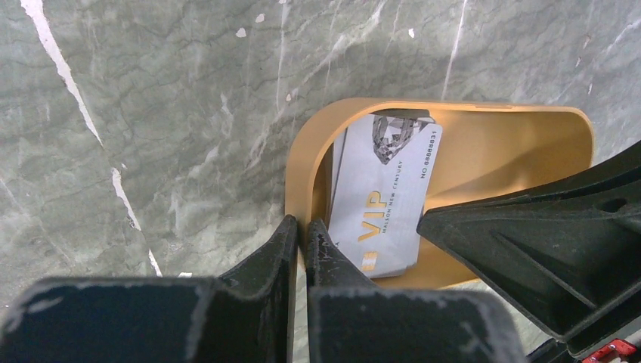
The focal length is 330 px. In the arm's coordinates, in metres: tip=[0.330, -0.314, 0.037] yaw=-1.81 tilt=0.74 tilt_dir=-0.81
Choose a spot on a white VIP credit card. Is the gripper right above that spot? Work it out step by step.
White VIP credit card: pixel (390, 144)
Where the gripper would land: (283, 201)
Gap right in the image ≈ 0.042 m
Gap up in the image ≈ 0.034 m
Image right, in the arm's axes = (cos(yaw), sin(yaw)) = (cos(-1.81), sin(-1.81)) = (-0.237, -0.972)
Image up, in the arm's axes = (-sin(yaw), cos(yaw)) = (0.972, -0.237)
Move = gap right × image right + gap up × image up = 0.042 × (-0.237, -0.972) + 0.034 × (0.972, -0.237) = (0.023, -0.049) m
Target = tip + move = (0.330, -0.314) + (0.023, -0.049) = (0.353, -0.363) m
Distance to move = √(0.023² + (-0.049)²) = 0.054 m
Lined up (within 0.02 m)? 0.054 ≥ 0.02, so no
